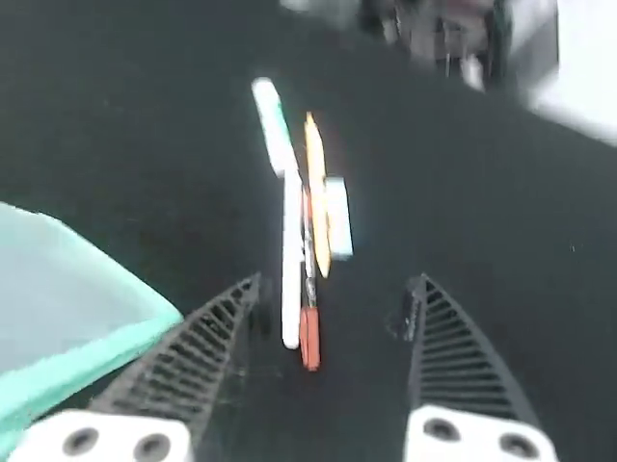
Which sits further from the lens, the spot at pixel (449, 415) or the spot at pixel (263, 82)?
Of the spot at pixel (263, 82) and the spot at pixel (449, 415), the one farther from the camera is the spot at pixel (263, 82).
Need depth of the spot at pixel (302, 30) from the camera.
From the look of it, the spot at pixel (302, 30) is 42.2 cm from the camera.
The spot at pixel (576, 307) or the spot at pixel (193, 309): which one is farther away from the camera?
Of the spot at pixel (576, 307) and the spot at pixel (193, 309), the one sitting further away is the spot at pixel (576, 307).
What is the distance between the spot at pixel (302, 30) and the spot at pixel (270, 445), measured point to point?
The vector from the spot at pixel (302, 30) to the spot at pixel (270, 445) has a length of 35.8 cm.
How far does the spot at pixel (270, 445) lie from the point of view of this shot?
The z-distance from the camera to the spot at pixel (270, 445) is 28.2 cm.
